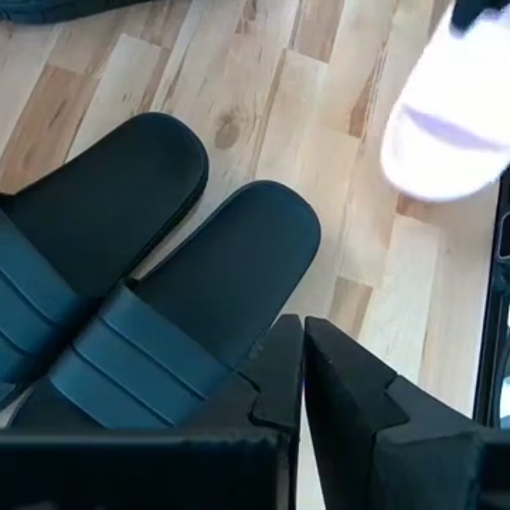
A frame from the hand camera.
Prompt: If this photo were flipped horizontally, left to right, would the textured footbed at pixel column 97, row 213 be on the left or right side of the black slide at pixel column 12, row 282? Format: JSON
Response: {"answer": "left"}

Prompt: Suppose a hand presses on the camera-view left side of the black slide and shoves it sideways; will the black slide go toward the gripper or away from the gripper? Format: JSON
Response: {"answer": "toward the gripper"}

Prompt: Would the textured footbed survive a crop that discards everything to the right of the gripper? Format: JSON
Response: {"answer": "yes"}

